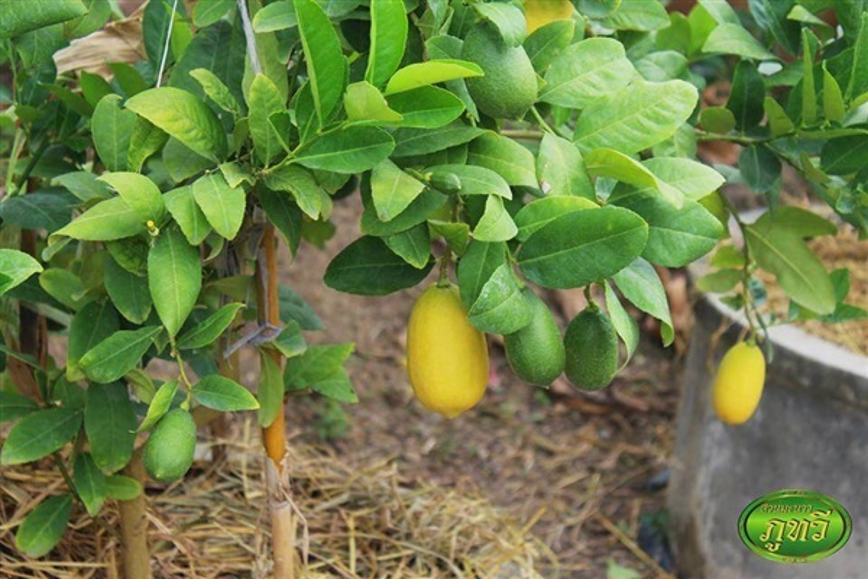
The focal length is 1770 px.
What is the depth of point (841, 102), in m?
1.23
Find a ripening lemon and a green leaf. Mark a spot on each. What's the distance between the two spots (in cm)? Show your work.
Ripening lemon: pixel (446, 353), depth: about 111.5 cm
Green leaf: pixel (583, 248), depth: about 105.9 cm
Offset in the image plane: about 10.5 cm
Depth offset = 111.5 - 105.9 = 5.6 cm
Total distance = sqrt(offset in the image plane^2 + depth offset^2) = sqrt(10.5^2 + 5.6^2) = 11.9 cm
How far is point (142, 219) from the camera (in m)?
1.07
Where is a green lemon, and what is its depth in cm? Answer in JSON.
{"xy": [535, 346], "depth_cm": 107.4}
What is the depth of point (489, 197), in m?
1.06
